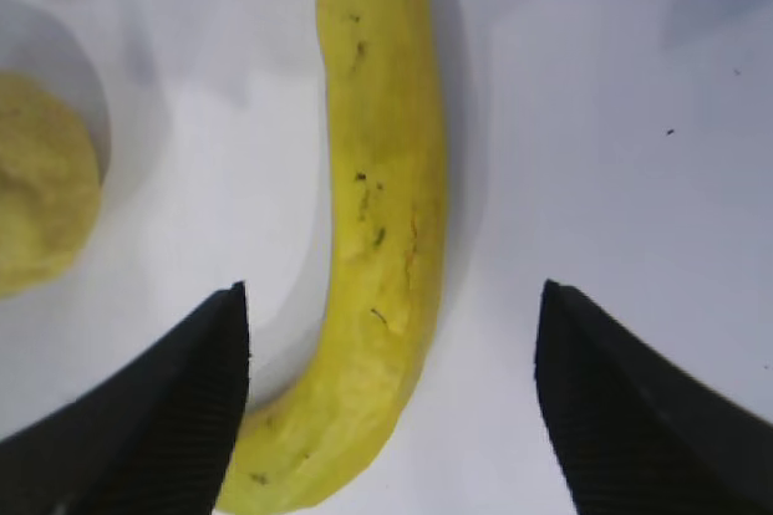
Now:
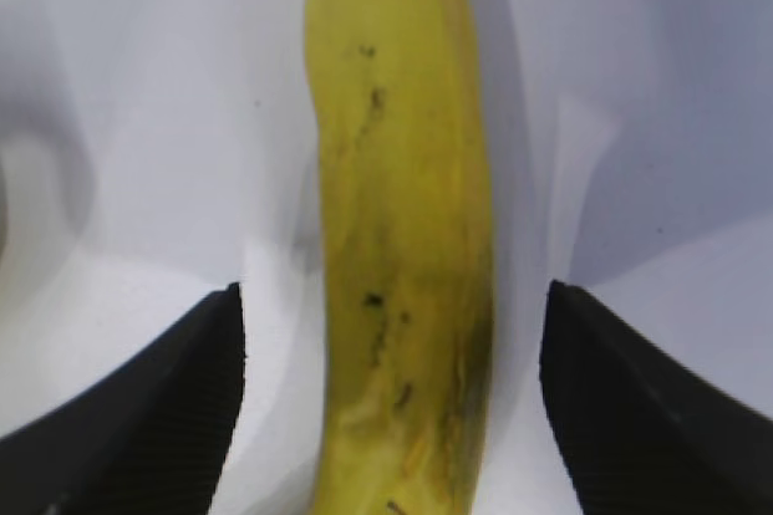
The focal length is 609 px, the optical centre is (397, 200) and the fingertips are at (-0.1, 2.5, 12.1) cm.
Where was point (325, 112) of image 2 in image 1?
[329, 56]
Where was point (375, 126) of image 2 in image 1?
[360, 65]
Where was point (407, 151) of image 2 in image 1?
[380, 80]
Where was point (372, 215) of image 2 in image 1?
[359, 122]
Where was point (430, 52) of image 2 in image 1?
[395, 18]
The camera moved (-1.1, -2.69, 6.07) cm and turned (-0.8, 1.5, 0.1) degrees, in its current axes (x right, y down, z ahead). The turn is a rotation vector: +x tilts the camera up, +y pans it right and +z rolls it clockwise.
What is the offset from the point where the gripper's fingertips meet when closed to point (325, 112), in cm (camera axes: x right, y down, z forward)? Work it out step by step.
Same point in image 1: (329, 56)
Lens distortion: small
Corrected for the turn = (329, 56) rotated by (0.8, -1.5, -0.1) degrees = (312, 47)
Parallax in y = 47 - 112 = -65 px
Pixels from centre = 47 - 200 = -153 px
Depth = (focal length * move down - pixels from centre * move ahead) / parallax = (609 * (-2.69) - (-153) * 6.07) / (-65) = (-1638.21 - (-928.71)) / (-65) = -709.5 / (-65) = 10.9 cm
Right of the camera = (x - centre x) * depth / focal length = (325 - 397) * 10.9 / 609 = -1.3 cm
Down from the camera = (y - centre y) * depth / focal length = (112 - 200) * 10.9 / 609 = -1.6 cm
Offset = (right, down, depth) - fingertips = (-1.3, -1.6, 10.9) - (-0.1, 2.5, 12.1) = (-1.2, -4.1, -1.2) cm
If I closed now, would that point be between the fingertips? no
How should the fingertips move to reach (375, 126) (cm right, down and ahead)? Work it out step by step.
Same point in image 1: (360, 65)
Lens distortion: small
Corrected for the turn = (360, 65) rotated by (0.8, -1.5, -0.1) degrees = (344, 56)
Parallax in y = 56 - 126 = -70 px
Pixels from centre = 56 - 200 = -144 px
Depth = (focal length * move down - pixels from centre * move ahead) / parallax = (609 * (-2.69) - (-144) * 6.07) / (-70) = (-1638.21 - (-874.08)) / (-70) = -764.13 / (-70) = 10.9 cm
Right of the camera = (x - centre x) * depth / focal length = (375 - 397) * 10.9 / 609 = -0.4 cm
Down from the camera = (y - centre y) * depth / focal length = (126 - 200) * 10.9 / 609 = -1.3 cm
Offset = (right, down, depth) - fingertips = (-0.4, -1.3, 10.9) - (-0.1, 2.5, 12.1) = (-0.3, -3.8, -1.2) cm
If I closed now, would that point be between the fingertips? no
